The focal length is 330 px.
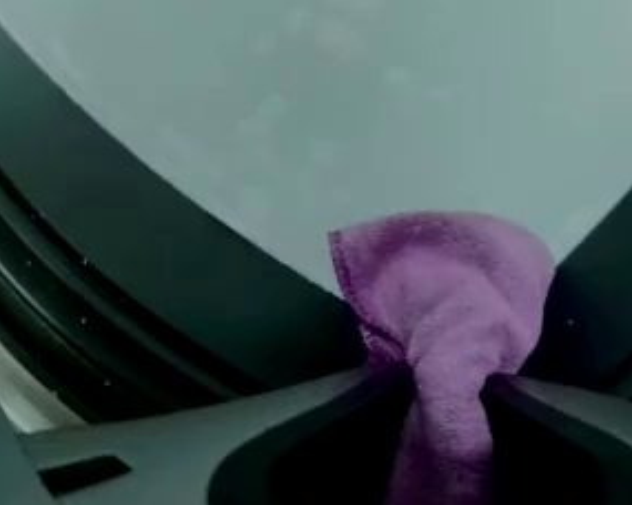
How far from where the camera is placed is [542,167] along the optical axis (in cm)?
9.1

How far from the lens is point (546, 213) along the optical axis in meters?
0.098

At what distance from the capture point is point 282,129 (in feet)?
0.387

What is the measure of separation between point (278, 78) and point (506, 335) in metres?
0.112

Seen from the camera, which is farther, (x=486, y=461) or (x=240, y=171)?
(x=240, y=171)

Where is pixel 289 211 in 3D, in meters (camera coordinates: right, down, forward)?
(-0.010, -0.015, 0.133)

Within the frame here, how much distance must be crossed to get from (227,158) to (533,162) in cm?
11.2

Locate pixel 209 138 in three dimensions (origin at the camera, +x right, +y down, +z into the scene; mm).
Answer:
(-42, -41, 130)

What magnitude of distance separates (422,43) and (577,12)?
51 mm

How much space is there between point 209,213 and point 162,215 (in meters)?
0.019

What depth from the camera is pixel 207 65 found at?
4.59 inches

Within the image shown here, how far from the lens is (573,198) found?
3.59 inches

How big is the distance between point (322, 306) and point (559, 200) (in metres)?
0.102

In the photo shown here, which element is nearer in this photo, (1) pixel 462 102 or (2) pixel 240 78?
(1) pixel 462 102

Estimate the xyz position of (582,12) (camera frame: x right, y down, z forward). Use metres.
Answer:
(0.074, -0.074, 0.062)

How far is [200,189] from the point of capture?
0.142 meters

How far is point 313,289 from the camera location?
0.466ft

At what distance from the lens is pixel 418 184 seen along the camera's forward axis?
0.110m

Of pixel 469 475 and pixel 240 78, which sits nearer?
pixel 469 475

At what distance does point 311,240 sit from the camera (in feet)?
0.444

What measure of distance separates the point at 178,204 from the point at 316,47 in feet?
0.276
